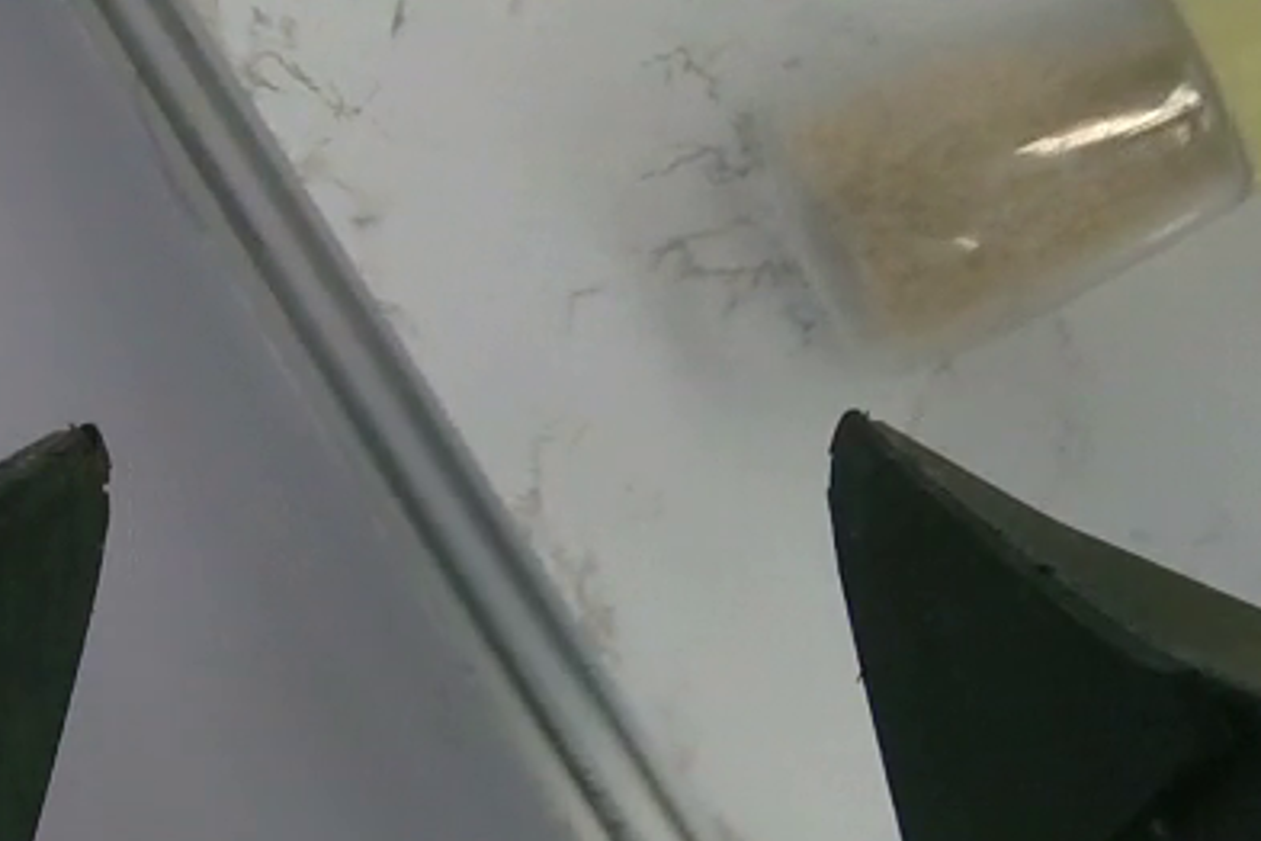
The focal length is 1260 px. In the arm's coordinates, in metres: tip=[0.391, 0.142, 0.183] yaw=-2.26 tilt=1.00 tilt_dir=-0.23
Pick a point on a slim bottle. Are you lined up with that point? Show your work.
Slim bottle: pixel (980, 181)
Where the gripper would land, going straight down: (896, 361)
Offset right in the picture ~ 0.030 m
Offset up in the picture ~ 0.038 m
Picture right, in the arm's axes = (cos(yaw), sin(yaw)) = (cos(-2.26), sin(-2.26)) = (-0.636, -0.772)
Picture up, in the arm's axes = (-sin(yaw), cos(yaw)) = (0.772, -0.636)
Move = offset right * picture right + offset up * picture up = 0.030 * (-0.636, -0.772) + 0.038 * (0.772, -0.636) = (0.010, -0.047) m
Target = tip + move = (0.391, 0.142) + (0.010, -0.047) = (0.401, 0.095) m
Distance to move = sqrt(0.010**2 + (-0.047)**2) = 0.048 m
Lined up (within 0.02 m)? 0.048 >= 0.02, so no
